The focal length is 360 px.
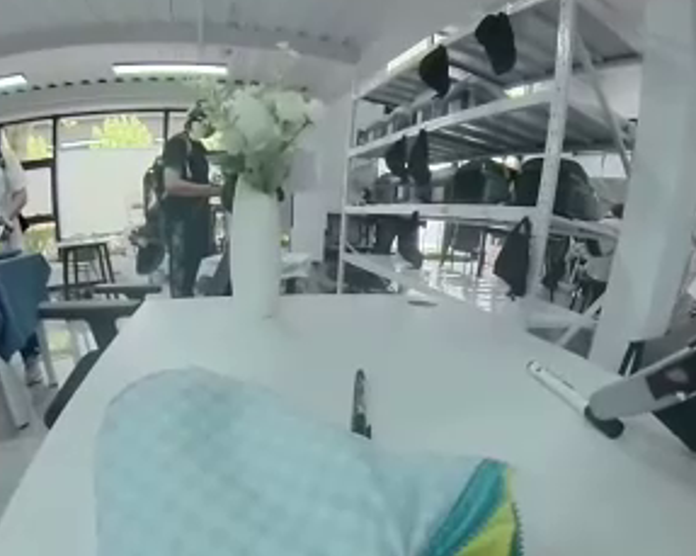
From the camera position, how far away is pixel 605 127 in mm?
1293

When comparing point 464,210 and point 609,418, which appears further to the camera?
point 464,210

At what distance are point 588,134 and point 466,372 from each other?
1.589 m

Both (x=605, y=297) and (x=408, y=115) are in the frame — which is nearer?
(x=605, y=297)

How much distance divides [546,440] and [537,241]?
44.65 inches

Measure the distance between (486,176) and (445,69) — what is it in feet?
1.887

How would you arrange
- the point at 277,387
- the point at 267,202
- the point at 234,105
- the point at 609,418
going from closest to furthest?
the point at 609,418, the point at 277,387, the point at 234,105, the point at 267,202

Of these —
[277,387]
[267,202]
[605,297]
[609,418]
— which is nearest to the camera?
[609,418]

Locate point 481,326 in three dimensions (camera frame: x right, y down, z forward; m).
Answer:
(0.220, 0.074, 0.580)

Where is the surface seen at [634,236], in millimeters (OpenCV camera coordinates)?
(1121, -233, 1252)

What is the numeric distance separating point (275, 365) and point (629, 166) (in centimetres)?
165.8

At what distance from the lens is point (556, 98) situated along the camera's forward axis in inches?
45.18

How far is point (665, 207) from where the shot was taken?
1135mm

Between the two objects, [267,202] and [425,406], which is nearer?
[425,406]

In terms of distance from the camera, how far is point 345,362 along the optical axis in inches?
15.16

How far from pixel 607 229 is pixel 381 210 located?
129.2 centimetres

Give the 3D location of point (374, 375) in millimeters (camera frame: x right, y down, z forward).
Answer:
(26, 95, 355)

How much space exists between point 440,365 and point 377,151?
236.2cm

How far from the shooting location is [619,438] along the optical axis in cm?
24.3

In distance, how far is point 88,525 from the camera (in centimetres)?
14.6

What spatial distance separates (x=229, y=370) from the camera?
1.152ft

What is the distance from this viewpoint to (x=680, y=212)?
44.62 inches

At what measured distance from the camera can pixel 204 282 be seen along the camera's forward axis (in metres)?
2.299
